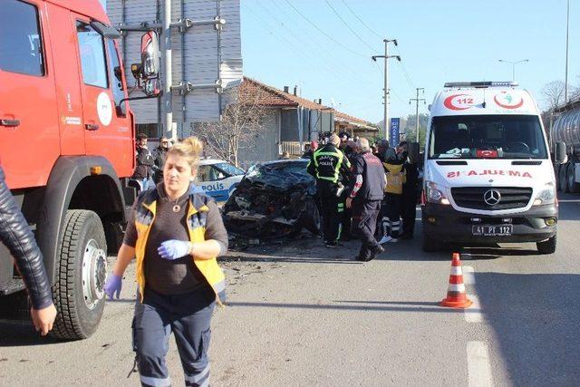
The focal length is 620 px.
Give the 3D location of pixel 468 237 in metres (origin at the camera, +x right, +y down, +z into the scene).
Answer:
(2.64, 0.65, 9.07)

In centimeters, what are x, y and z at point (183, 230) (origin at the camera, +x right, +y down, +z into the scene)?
(-60, 21, 344)

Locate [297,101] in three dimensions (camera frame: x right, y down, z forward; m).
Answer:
(0.54, -6.45, 43.38)

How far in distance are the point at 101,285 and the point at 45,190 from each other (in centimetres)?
120

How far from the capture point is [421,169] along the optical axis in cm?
1223

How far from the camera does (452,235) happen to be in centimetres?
915

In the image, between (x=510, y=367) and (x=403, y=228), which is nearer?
(x=510, y=367)

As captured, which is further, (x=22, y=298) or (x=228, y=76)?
(x=228, y=76)

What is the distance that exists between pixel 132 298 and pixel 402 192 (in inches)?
235

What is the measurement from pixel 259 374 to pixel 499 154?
6.57m

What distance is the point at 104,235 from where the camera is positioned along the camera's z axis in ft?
19.4

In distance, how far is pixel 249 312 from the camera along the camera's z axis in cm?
647

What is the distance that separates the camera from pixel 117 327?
590cm

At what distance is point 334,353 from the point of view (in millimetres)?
5098

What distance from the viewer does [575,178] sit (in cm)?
2253

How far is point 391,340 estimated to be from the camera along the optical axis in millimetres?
5445

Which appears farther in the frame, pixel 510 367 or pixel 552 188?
pixel 552 188

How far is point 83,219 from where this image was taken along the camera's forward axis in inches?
206

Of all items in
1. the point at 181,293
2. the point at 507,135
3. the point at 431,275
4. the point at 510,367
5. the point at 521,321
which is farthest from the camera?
the point at 507,135

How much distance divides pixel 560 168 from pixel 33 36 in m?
24.5

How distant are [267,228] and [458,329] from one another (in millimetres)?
5800

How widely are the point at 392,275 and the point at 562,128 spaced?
68.2ft

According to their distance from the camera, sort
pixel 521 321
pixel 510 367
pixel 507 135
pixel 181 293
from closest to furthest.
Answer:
pixel 181 293 → pixel 510 367 → pixel 521 321 → pixel 507 135
